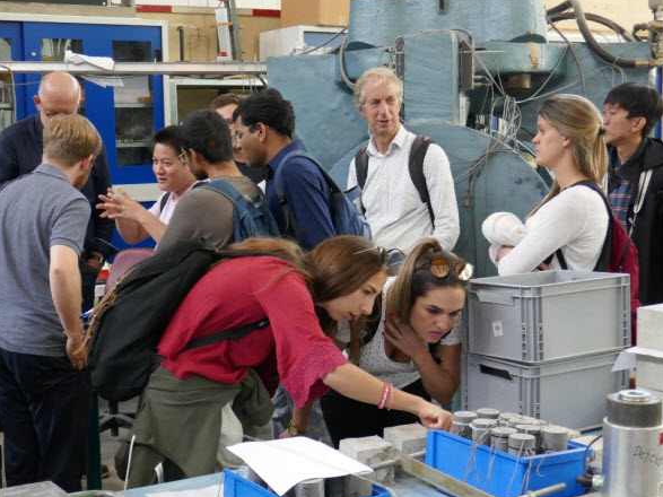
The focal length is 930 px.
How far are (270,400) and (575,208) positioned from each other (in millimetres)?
980

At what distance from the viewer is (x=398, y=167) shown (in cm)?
368

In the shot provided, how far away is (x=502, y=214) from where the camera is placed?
2.79 metres

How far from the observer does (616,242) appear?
2.67m

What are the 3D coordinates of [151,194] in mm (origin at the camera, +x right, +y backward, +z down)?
(-1300, -6718, -389)

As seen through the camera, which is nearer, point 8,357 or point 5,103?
point 8,357

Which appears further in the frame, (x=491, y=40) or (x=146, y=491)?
(x=491, y=40)

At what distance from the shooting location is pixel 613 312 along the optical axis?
7.77 ft

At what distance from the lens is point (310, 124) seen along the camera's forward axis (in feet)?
15.6

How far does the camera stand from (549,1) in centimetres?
835

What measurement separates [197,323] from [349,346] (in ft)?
1.76

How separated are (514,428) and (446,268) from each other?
57cm

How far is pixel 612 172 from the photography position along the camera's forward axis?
11.9 ft

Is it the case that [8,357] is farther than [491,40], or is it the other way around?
[491,40]

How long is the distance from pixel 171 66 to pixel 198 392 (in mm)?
2696

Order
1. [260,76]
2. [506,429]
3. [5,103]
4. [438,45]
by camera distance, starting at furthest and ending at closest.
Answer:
[5,103] > [260,76] > [438,45] > [506,429]

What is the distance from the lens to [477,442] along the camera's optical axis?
188 centimetres

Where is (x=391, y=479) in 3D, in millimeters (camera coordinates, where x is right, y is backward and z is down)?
(125, -1954, 484)

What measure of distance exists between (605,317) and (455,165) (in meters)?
1.92

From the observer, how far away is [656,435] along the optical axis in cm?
178

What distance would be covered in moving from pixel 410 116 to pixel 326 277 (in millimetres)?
2249

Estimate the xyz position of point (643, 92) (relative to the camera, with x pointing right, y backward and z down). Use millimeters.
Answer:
(1128, -3476, -566)

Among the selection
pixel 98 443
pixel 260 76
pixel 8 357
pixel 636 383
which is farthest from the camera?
pixel 260 76
